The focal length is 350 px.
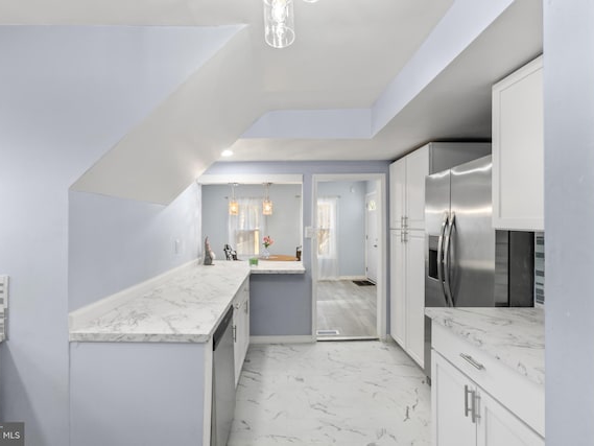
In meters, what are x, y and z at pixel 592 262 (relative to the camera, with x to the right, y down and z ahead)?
(0.53, 0.07, 0.65)

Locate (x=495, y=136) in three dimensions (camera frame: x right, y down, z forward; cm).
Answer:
(97, -42, 177)

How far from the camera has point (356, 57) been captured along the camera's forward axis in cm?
192

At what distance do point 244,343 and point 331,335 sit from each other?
1331mm

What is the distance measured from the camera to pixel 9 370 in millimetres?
1619

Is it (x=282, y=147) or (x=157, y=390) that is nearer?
(x=157, y=390)

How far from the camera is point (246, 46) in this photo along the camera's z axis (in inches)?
68.7

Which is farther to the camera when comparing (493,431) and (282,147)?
(282,147)

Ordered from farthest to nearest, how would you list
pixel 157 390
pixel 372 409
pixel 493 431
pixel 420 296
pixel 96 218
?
pixel 420 296 → pixel 372 409 → pixel 96 218 → pixel 157 390 → pixel 493 431

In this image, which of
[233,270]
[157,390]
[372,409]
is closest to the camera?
[157,390]

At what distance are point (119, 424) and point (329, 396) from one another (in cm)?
168

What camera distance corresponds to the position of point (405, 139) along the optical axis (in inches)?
117

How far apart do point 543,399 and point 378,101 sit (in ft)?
6.91

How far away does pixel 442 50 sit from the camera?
1.60 m

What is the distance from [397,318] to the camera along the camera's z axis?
382cm

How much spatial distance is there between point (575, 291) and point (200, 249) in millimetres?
4118

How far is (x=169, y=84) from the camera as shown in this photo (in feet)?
5.43

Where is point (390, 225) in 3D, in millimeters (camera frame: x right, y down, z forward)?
(1040, 23, 3980)

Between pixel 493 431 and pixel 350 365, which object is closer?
pixel 493 431

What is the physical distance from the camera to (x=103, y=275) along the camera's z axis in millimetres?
1970

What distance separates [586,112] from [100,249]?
209 cm

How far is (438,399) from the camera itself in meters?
1.73

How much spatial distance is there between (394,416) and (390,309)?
5.23 feet
